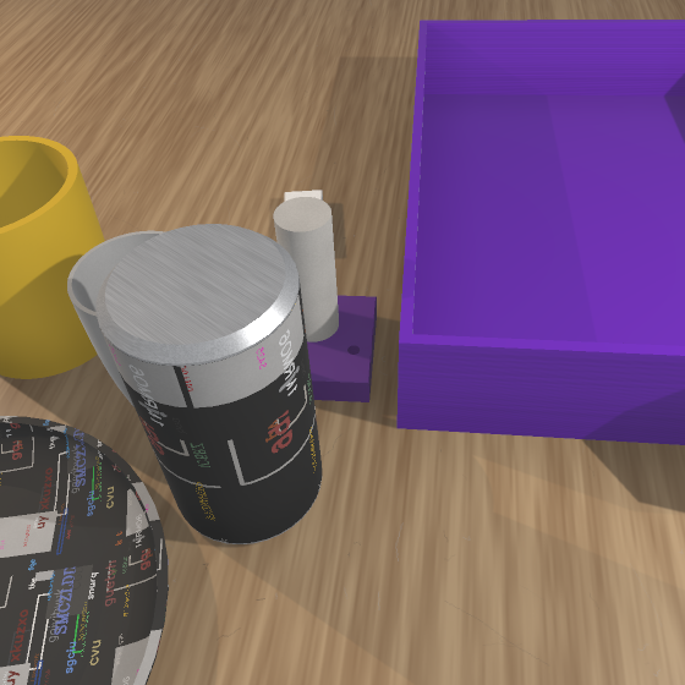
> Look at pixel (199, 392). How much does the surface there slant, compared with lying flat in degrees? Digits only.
90
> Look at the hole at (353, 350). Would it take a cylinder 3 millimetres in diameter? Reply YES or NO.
YES.
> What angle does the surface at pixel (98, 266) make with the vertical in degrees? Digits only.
0
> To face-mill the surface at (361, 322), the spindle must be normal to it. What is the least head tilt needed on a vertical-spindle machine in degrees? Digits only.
0
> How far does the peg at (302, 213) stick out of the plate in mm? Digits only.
70
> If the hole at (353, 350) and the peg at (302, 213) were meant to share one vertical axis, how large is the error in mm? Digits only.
28
